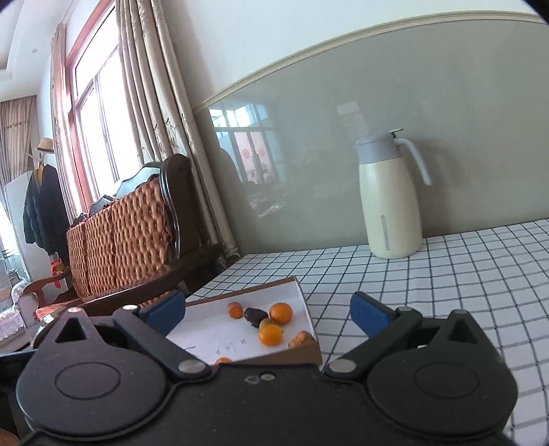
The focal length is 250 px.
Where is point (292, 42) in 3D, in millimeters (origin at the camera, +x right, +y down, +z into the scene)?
(70, -565, 597)

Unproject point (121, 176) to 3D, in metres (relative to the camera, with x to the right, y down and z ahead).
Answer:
(-0.918, -0.355, 1.372)

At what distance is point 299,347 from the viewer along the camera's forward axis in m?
0.286

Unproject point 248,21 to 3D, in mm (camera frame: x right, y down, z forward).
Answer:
(-69, -708, 633)

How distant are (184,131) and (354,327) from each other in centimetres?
80.9

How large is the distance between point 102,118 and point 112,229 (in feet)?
2.885

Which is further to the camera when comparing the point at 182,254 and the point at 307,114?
the point at 182,254

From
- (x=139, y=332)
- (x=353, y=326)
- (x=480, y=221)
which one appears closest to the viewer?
(x=139, y=332)

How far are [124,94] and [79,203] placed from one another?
1192 mm

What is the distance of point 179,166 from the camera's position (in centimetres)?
80.8

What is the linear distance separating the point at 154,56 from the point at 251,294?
0.935m

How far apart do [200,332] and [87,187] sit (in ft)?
6.304

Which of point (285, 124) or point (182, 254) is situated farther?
point (182, 254)

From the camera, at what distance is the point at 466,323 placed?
6.6cm

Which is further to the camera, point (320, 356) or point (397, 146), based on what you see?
point (397, 146)

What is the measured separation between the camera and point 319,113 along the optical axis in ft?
2.067

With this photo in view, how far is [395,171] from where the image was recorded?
1.550ft

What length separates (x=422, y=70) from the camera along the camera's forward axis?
0.449m

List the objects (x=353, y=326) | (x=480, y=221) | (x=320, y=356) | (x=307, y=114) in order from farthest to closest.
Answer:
(x=307, y=114), (x=480, y=221), (x=353, y=326), (x=320, y=356)

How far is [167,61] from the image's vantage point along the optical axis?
736 millimetres

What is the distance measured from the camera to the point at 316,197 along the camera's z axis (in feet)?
2.353

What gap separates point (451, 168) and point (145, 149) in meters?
1.042

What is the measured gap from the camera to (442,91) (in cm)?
44.2
